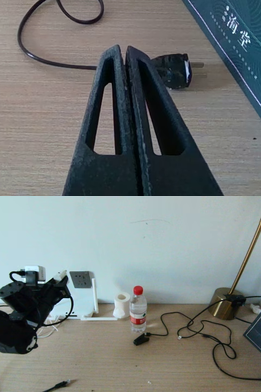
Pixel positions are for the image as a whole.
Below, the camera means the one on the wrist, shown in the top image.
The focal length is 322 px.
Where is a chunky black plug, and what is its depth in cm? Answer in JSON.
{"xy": [175, 70], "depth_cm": 28.1}
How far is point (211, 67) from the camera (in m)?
0.307
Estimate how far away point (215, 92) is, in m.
0.286
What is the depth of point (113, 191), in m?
0.073
